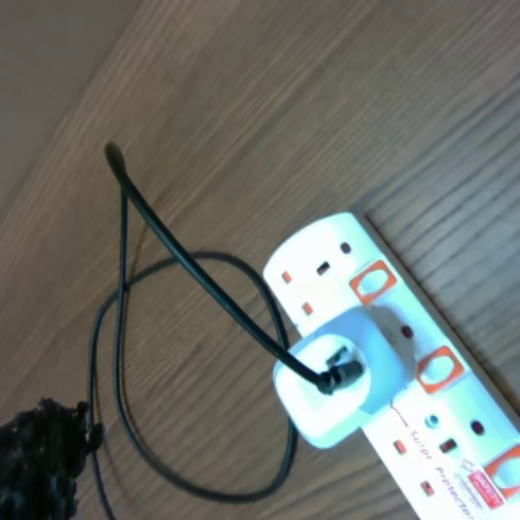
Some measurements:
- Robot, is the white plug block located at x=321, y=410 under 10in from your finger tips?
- Yes
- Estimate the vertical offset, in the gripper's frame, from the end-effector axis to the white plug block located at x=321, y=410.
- Down: 3.4in
